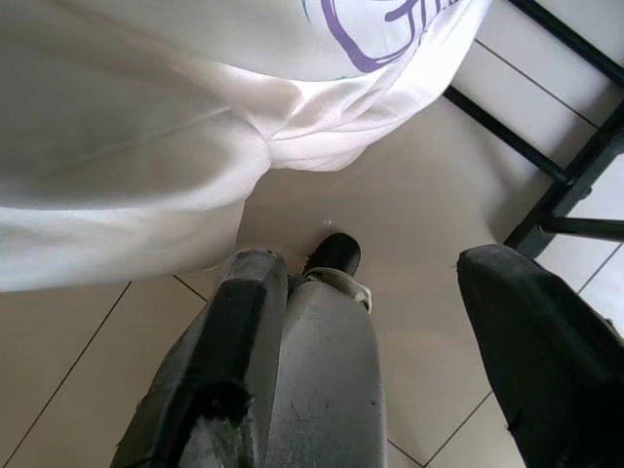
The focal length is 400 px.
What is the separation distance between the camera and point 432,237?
2.004ft

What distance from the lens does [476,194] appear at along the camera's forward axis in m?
0.588

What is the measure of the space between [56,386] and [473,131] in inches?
32.64

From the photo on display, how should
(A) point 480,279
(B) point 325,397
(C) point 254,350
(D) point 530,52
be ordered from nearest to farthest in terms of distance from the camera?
1. (C) point 254,350
2. (A) point 480,279
3. (B) point 325,397
4. (D) point 530,52

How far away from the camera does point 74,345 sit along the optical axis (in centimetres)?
69.2

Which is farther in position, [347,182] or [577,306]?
[347,182]

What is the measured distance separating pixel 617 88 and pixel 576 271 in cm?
26.3

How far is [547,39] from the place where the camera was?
53.6 centimetres

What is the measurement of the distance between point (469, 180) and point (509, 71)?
159 millimetres

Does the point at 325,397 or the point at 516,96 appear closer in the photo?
the point at 325,397

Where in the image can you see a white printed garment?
[145, 127]

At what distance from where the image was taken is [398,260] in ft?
2.022

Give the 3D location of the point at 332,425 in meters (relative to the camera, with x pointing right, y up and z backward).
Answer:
(0.008, -0.066, -0.133)

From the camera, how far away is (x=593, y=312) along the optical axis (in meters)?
0.067

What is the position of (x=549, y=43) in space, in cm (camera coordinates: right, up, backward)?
(32.8, 25.5, -53.7)

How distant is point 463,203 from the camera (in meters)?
0.596

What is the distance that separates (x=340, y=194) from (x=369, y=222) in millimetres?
62

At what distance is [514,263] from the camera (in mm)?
82
